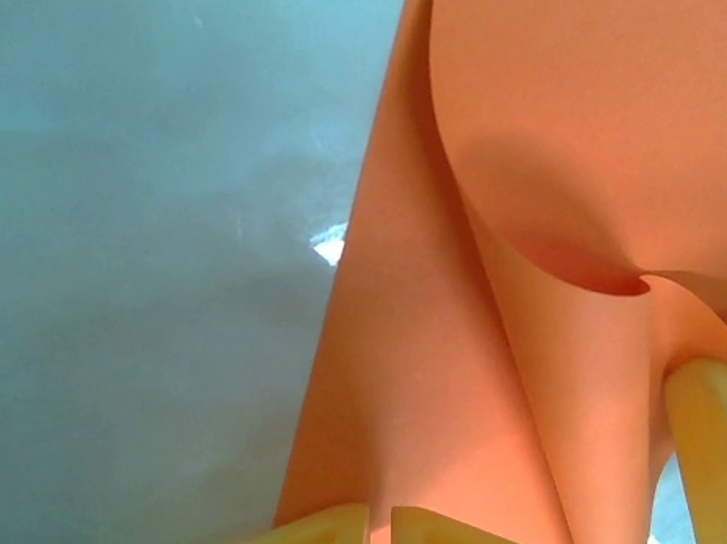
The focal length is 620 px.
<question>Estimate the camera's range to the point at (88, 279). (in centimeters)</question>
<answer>It's roughly 5.6 centimeters from the lens.</answer>
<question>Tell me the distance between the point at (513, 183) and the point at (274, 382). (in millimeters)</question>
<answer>Estimated: 36 millimeters.</answer>
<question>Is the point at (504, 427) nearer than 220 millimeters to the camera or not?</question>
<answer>Yes</answer>
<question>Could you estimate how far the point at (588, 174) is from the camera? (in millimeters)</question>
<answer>I'd estimate 77 millimeters.</answer>
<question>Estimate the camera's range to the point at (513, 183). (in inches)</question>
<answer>2.8 inches.</answer>
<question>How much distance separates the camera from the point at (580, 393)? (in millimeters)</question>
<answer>It's 84 millimeters away.</answer>
